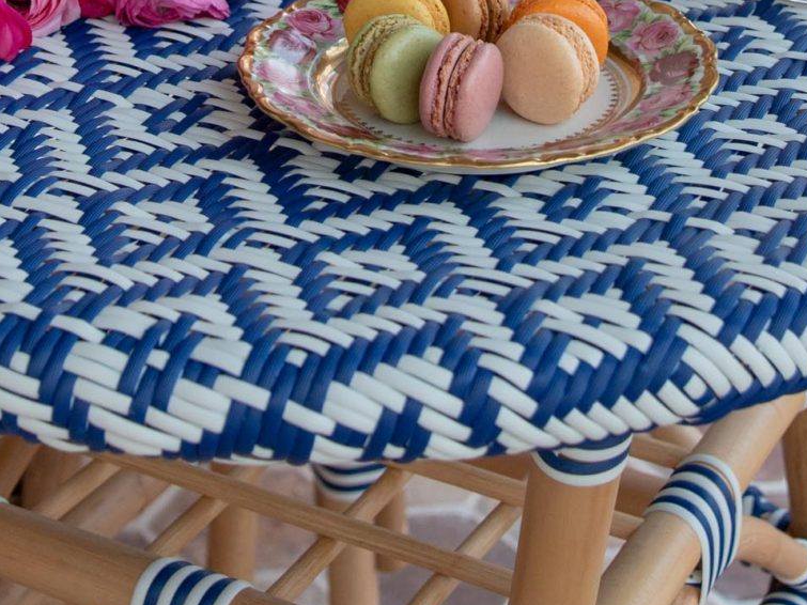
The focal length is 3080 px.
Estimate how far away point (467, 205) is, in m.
1.260
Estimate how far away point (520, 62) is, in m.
1.294
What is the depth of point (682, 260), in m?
1.219
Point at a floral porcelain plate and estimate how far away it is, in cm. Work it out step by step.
Pixel: (510, 141)
Edges: (247, 91), (714, 83)
Size in pixels = sqrt((714 - 247)**2 + (91 - 83)**2) = 467 px
Actual size ~ 20.1 cm
Distance = focal length * actual size / size in pixels = 3080 * 20.1 / 467 = 132.6 cm
